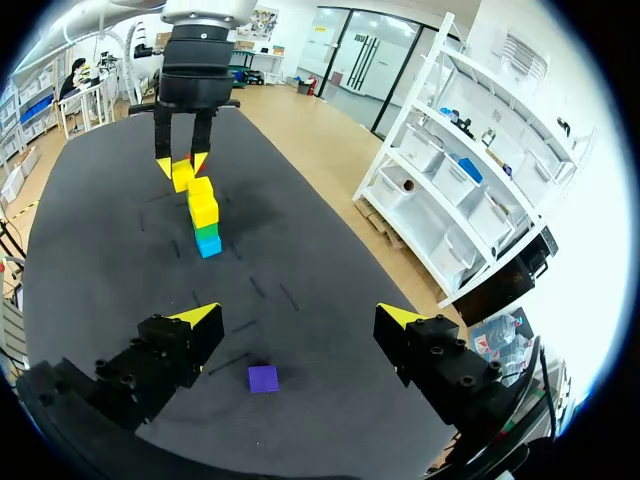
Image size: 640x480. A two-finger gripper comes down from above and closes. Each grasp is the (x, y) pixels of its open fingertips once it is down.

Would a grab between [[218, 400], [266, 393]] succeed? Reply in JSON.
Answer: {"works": false, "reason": "finger_hits_object"}

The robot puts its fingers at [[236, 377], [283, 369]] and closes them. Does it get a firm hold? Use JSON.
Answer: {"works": true}

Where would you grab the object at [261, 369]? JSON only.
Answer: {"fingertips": [[238, 379], [282, 376]]}

